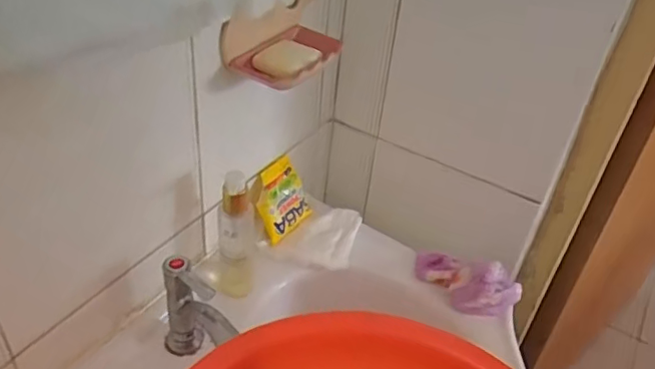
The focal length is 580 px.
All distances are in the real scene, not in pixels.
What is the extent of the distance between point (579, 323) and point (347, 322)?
1546 millimetres

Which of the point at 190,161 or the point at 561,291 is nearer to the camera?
the point at 190,161

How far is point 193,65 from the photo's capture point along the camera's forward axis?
577 mm

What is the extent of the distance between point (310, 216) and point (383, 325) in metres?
0.308

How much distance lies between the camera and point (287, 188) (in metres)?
0.786

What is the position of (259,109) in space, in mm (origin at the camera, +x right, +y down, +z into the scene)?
(-96, -106, 821)

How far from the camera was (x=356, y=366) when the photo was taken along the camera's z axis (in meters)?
0.560

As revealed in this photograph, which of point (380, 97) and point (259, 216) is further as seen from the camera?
point (380, 97)

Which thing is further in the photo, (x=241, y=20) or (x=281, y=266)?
(x=281, y=266)

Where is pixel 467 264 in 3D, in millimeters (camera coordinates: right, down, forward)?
(179, 102, 742)

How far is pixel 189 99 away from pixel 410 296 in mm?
370

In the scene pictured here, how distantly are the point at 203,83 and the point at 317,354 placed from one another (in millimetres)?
296

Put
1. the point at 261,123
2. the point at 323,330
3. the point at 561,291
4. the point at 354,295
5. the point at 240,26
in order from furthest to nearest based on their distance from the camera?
1. the point at 561,291
2. the point at 261,123
3. the point at 354,295
4. the point at 240,26
5. the point at 323,330

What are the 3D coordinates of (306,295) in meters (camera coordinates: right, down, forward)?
(-0.027, 0.143, 0.753)

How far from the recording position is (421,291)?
29.32 inches

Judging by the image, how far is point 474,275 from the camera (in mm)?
718

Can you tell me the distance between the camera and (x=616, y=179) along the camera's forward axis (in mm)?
841

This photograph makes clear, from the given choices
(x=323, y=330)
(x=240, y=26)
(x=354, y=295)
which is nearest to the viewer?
(x=323, y=330)

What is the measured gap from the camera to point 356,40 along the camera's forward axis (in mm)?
814

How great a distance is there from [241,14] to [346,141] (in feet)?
1.155

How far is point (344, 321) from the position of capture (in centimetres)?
54.8

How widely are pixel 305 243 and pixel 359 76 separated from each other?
256 millimetres

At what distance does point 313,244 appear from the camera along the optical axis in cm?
76.3
